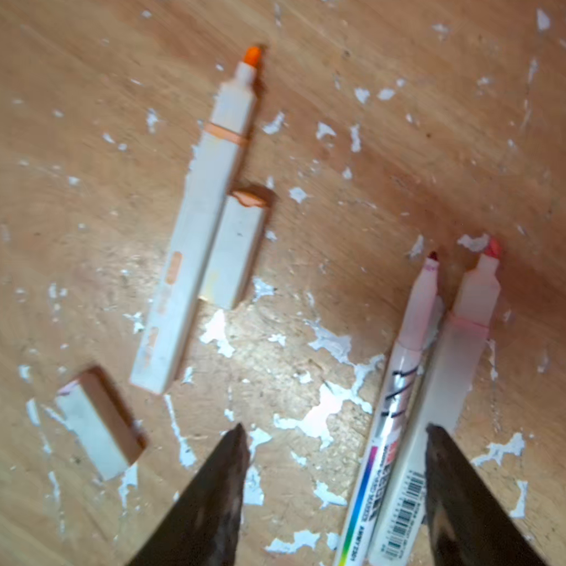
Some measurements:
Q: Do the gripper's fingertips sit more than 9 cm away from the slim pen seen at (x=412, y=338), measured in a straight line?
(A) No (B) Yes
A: (A)
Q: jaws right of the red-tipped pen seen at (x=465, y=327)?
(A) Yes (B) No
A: (B)
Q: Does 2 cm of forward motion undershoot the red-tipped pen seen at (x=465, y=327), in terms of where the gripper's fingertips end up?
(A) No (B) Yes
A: (B)
